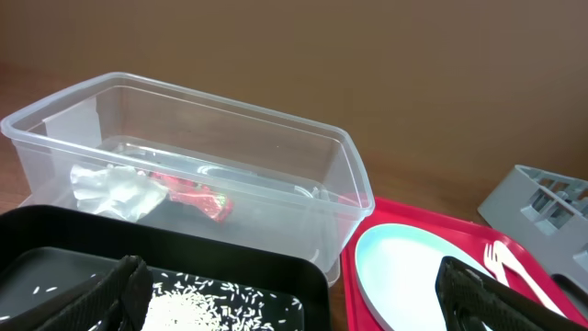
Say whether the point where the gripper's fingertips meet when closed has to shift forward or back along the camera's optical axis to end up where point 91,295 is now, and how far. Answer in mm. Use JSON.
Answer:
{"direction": "back", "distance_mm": 26}

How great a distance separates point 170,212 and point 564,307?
1.535 ft

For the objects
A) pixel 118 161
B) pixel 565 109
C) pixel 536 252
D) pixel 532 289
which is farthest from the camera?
pixel 565 109

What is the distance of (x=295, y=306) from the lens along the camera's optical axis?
0.900 feet

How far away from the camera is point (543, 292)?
0.365 meters

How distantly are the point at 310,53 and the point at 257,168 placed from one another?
0.250 meters

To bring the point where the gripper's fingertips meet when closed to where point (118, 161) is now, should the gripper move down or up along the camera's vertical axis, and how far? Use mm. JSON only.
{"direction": "up", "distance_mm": 38}

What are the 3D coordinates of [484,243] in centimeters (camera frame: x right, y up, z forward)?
(29.0, -11.7, 45.1)

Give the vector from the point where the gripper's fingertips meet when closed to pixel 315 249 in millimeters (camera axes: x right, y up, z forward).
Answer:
(21, -46, 191)

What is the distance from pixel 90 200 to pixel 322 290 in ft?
0.725

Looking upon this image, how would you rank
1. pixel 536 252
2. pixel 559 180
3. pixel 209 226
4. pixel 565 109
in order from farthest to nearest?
pixel 565 109 > pixel 559 180 > pixel 536 252 > pixel 209 226

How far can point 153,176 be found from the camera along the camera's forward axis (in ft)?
0.805

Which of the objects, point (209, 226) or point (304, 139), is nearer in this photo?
point (209, 226)

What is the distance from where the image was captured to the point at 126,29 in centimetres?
52.1

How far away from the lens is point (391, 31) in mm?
528

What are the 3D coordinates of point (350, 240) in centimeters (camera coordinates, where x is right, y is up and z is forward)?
(7.0, -9.3, 37.5)

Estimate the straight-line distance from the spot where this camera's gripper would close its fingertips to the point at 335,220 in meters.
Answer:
0.171

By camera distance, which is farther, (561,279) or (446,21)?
(446,21)

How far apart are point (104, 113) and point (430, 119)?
0.572m

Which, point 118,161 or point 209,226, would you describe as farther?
point 209,226

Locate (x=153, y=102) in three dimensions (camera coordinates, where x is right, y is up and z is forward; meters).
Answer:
(-0.183, 0.083, 0.385)

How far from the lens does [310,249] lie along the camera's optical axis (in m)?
0.285

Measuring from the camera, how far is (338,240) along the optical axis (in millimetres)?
280

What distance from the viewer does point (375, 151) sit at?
648 millimetres

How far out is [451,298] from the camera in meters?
0.086

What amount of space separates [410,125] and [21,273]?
0.621 m

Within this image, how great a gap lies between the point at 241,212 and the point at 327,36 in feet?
1.310
